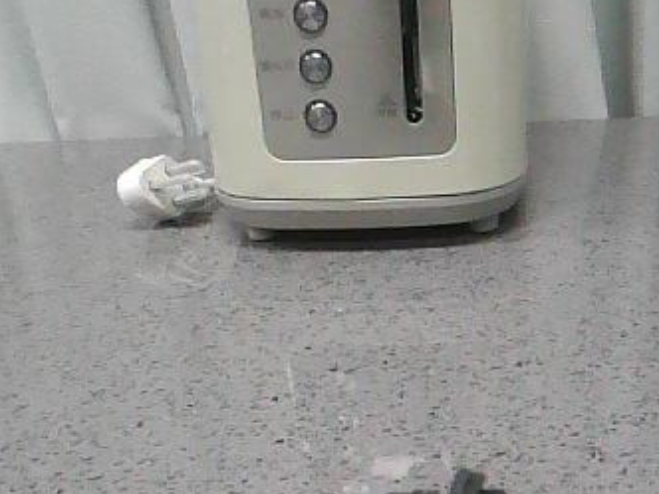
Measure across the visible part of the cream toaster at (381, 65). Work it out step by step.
Physical span ≈ 14.2 cm
Endpoints: (199, 68), (524, 64)
Span in pixels = √((524 − 199)² + (68 − 64)²) = 325 px
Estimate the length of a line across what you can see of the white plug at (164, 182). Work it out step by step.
Physical span ≈ 3.3 cm
Endpoints: (164, 155), (164, 221)
Span in pixels = 221 − 155 = 66 px
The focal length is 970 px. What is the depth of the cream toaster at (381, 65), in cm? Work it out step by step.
Distance from the camera = focal length × physical span ÷ span in pixels = 970 × 14.2 ÷ 325 = 42.4 cm
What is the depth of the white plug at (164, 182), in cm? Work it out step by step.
Distance from the camera = focal length × physical span ÷ span in pixels = 970 × 3.3 ÷ 66 = 48.5 cm
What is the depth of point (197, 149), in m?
0.647
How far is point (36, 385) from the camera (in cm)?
33.9
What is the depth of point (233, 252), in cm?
45.5
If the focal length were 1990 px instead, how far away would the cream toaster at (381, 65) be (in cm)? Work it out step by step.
Distance from the camera = focal length × physical span ÷ span in pixels = 1990 × 14.2 ÷ 325 = 86.9 cm
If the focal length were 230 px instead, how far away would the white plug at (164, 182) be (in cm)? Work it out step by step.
Distance from the camera = focal length × physical span ÷ span in pixels = 230 × 3.3 ÷ 66 = 11.5 cm
